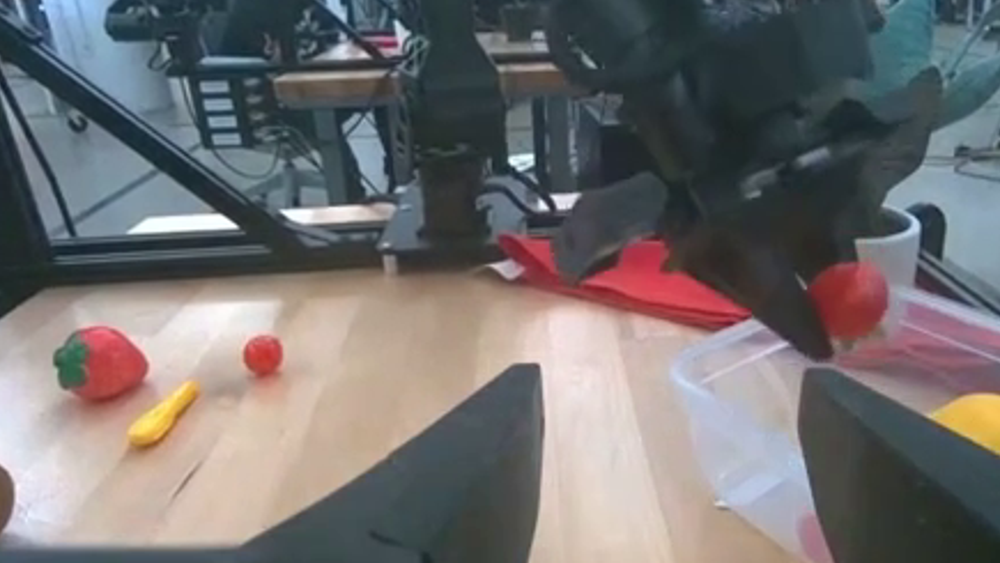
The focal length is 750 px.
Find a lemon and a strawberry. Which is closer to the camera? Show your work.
Lemon: pixel (989, 417), depth ≈ 34.7 cm
Strawberry: pixel (102, 364), depth ≈ 44.2 cm
Compare the depths: 34.7 < 44.2
Answer: lemon
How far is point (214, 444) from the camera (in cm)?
41.2
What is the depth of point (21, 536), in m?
0.35
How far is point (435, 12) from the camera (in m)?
0.57
